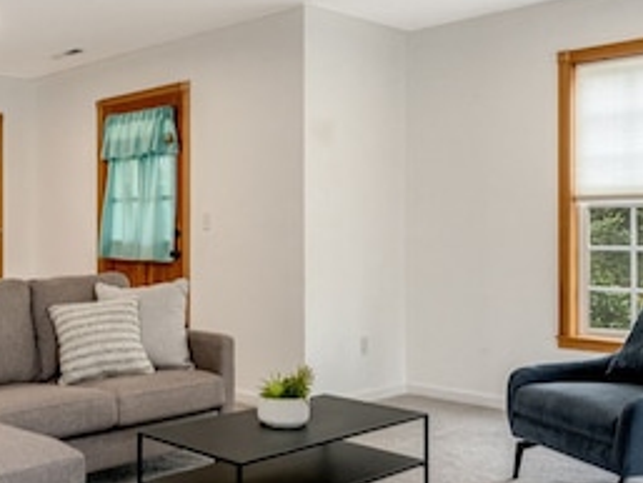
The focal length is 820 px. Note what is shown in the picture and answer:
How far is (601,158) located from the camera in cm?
535

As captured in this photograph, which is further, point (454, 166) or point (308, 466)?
point (454, 166)

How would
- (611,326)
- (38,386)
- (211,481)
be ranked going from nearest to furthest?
(211,481) → (38,386) → (611,326)

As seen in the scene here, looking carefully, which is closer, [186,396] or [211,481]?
[211,481]

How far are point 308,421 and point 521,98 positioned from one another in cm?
324

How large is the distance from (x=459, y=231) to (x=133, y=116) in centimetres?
247

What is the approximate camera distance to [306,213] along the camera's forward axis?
5.15m

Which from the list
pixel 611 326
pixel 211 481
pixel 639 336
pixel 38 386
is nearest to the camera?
pixel 211 481

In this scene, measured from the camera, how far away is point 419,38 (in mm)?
6001

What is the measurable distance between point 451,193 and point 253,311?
5.10ft

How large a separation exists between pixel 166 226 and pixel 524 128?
242 cm

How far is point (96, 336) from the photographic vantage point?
12.0 ft

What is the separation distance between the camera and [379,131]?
578cm

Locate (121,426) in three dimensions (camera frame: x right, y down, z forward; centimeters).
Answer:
(-85, 79, 336)

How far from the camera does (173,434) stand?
2784 millimetres

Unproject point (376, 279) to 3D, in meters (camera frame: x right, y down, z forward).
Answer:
(0.33, 0.26, 5.74)

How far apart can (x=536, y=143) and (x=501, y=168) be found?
26cm

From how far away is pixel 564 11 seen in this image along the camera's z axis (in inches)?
213

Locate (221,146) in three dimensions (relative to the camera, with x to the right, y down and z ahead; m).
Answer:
(-0.70, -0.64, 5.55)

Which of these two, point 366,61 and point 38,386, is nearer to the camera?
point 38,386

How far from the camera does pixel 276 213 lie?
5.26 metres

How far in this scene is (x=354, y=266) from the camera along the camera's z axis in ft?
18.2

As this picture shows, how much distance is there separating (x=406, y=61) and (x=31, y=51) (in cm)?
274
